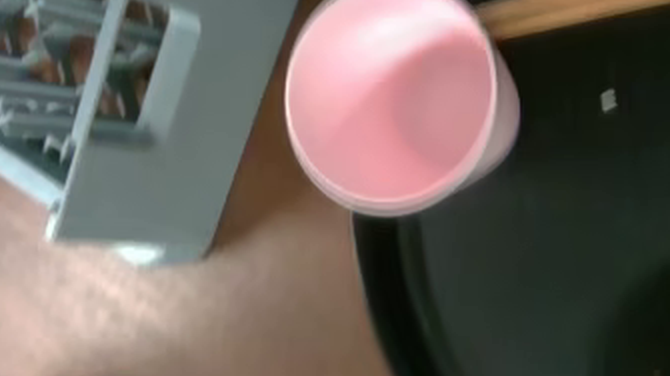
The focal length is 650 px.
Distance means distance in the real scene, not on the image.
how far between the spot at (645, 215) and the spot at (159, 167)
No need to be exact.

21 cm.

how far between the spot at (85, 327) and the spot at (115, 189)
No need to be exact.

16 cm.

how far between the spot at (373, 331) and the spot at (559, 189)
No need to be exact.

11 cm.

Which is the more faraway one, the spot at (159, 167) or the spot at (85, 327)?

The spot at (85, 327).

